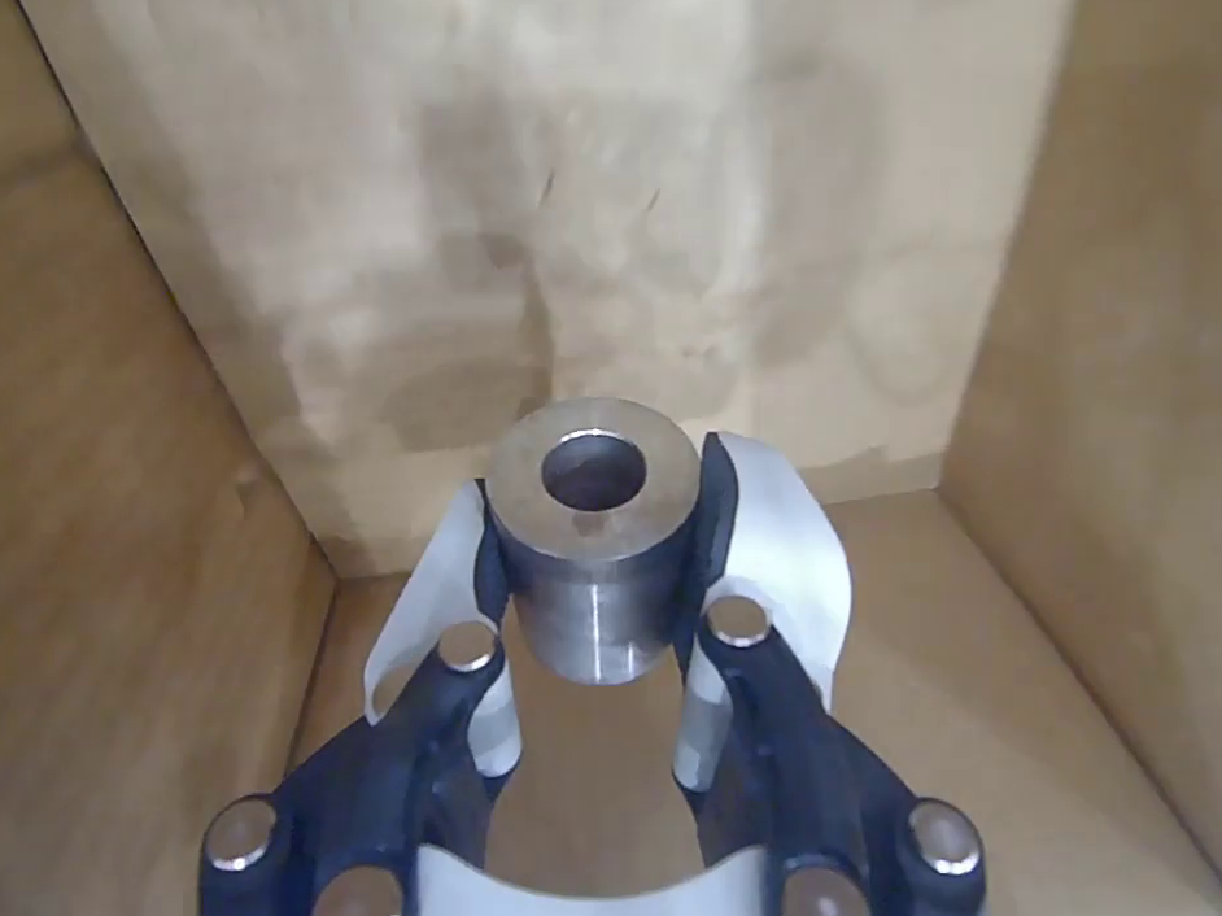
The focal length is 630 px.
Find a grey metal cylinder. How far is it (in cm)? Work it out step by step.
Position in the image: (590, 484)
Edges: (557, 672), (608, 398)
Size in the image = √((608 − 557)² + (672 − 398)²) = 279 px
Real size ≈ 5.2 cm
Depth = focal length × real size ÷ size in the image = 630 × 5.2 ÷ 279 = 11.7 cm
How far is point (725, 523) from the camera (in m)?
0.101
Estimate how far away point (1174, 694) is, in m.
0.146
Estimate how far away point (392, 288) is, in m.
0.164
